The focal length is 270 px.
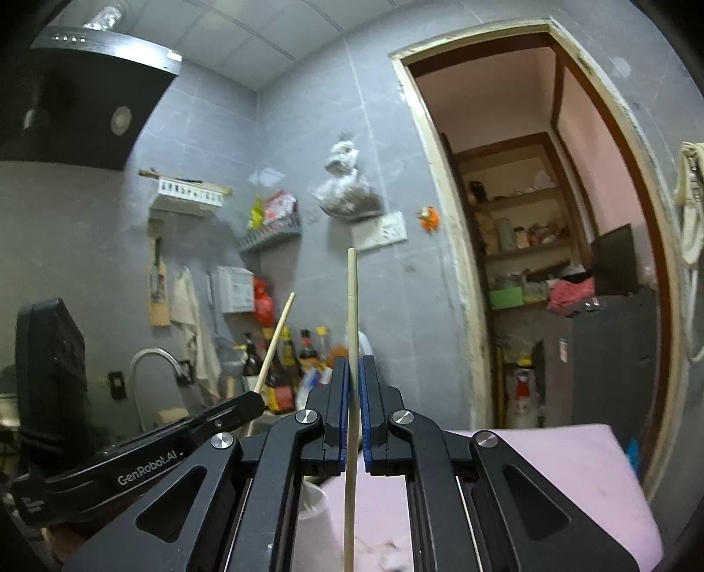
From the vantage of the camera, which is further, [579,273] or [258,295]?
[579,273]

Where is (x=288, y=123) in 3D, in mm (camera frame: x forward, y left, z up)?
(1025, 272, 765)

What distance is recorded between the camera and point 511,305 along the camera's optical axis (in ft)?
5.112

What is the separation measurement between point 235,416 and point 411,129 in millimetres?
890

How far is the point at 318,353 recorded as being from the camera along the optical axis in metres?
0.905

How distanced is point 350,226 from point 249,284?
1.361 ft

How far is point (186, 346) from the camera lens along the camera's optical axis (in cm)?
72.3

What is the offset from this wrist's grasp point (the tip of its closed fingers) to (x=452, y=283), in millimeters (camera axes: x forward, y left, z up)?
(568, -278, 65)

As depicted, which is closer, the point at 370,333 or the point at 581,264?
the point at 370,333

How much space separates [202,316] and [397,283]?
630 millimetres

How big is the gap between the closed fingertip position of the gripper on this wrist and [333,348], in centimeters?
77.8

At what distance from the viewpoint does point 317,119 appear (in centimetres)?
93.5

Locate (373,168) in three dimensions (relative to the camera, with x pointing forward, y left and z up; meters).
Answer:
(0.810, -0.078, 0.407)

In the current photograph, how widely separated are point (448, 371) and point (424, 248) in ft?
1.152

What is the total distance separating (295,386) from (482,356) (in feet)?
1.843

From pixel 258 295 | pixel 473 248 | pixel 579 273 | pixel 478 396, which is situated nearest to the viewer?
pixel 478 396

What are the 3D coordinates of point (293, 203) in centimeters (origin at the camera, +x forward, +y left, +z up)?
(96.2, 20.8, 34.0)

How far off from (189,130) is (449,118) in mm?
1898

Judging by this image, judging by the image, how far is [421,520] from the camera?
4.3cm

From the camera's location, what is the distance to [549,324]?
1045 millimetres

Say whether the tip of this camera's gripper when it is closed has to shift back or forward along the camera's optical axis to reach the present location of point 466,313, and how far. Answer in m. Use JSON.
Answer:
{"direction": "forward", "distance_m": 0.551}

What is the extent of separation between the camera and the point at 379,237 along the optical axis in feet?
2.615

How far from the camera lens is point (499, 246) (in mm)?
1719

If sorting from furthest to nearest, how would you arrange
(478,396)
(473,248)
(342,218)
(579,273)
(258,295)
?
(579,273)
(258,295)
(342,218)
(473,248)
(478,396)

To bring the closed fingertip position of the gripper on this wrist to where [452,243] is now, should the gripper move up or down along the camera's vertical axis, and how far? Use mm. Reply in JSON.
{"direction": "up", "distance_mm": 175}

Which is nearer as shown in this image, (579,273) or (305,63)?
(305,63)

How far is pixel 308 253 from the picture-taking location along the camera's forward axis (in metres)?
0.951
